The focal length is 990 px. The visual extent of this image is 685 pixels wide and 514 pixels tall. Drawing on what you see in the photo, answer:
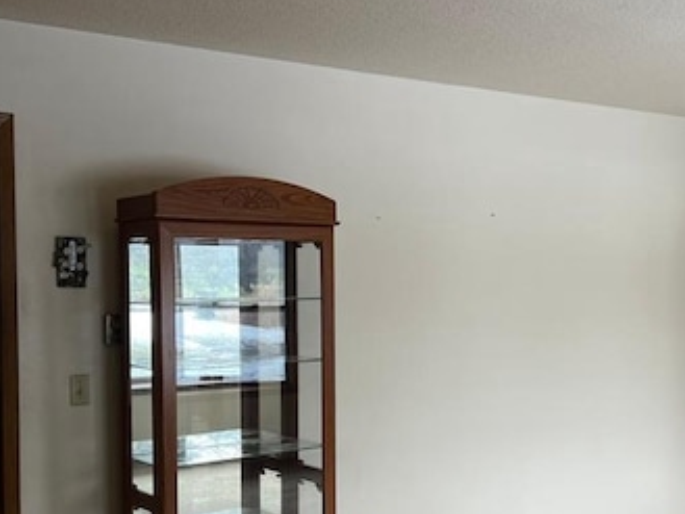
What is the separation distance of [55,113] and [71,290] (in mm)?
625

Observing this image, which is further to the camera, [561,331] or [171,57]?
[561,331]

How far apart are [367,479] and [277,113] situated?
5.27ft

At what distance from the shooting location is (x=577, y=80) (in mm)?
4412

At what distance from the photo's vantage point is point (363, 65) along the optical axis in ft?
13.6

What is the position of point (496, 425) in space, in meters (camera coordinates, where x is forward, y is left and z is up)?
(4.70, -0.74, -0.81)

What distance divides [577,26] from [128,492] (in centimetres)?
230

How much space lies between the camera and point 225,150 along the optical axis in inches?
156

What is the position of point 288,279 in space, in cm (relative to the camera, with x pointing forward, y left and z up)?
(389, 21, -9)

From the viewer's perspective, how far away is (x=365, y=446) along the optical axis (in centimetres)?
428

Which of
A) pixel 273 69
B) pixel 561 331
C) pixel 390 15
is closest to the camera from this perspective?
pixel 390 15

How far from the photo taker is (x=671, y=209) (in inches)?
213

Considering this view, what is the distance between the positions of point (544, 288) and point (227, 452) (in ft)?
6.28

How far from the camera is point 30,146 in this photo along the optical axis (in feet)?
11.6

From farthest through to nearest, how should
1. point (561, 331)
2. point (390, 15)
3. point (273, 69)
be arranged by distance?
point (561, 331)
point (273, 69)
point (390, 15)

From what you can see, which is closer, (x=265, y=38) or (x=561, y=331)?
(x=265, y=38)

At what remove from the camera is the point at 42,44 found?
3.58 metres

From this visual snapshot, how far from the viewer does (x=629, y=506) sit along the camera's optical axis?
5.23 metres

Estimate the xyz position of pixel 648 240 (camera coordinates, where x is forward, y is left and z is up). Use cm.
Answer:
(529, -165, 9)

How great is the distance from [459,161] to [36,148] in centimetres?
189

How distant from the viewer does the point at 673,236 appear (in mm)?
5404

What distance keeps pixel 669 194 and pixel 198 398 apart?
3.02 m
